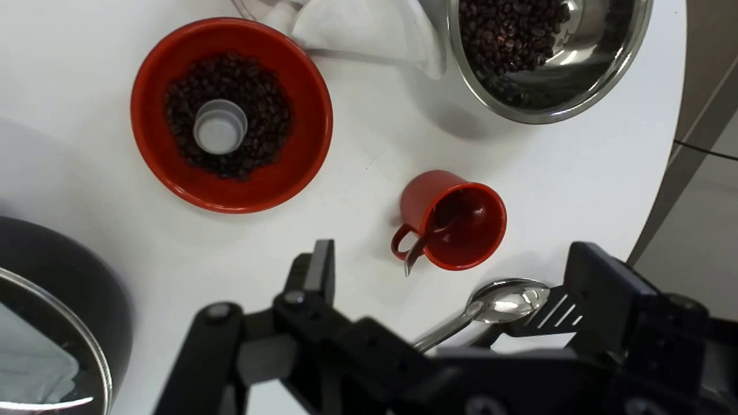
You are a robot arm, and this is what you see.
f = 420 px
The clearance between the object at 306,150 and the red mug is 104 millimetres.
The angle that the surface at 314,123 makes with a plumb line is 25°.
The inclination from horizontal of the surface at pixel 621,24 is 79°.
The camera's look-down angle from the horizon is 67°.
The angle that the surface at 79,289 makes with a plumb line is 10°.
